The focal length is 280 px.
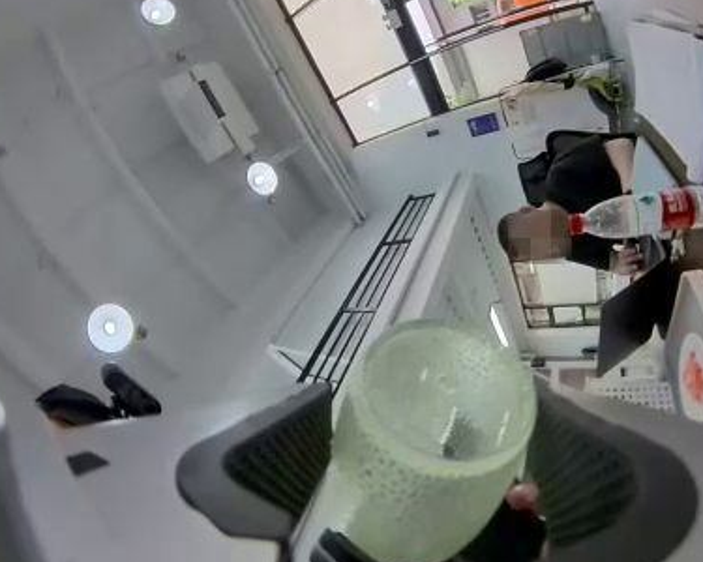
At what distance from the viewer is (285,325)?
175.66 inches

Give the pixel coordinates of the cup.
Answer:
(426,446)

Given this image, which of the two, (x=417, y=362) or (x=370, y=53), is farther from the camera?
(x=370, y=53)

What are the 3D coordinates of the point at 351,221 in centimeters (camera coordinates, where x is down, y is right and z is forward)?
(-112.8, -2.2, 542.1)

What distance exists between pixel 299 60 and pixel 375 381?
5376 mm

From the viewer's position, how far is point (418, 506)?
87mm

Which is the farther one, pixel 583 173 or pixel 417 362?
pixel 583 173

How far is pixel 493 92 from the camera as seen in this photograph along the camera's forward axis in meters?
2.96

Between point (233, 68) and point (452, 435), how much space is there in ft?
18.54

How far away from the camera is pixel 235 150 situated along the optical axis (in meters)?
4.45

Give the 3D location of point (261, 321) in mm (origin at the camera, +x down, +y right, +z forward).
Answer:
(656, -1461, 4698)

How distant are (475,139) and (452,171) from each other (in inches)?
25.60

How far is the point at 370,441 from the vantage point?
3.43 inches

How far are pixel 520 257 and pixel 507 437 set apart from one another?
0.98 m

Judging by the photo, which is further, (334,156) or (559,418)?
(334,156)

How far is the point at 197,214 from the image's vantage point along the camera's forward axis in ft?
13.95

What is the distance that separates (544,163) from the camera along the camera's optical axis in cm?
107.7

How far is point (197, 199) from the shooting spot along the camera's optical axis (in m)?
4.22
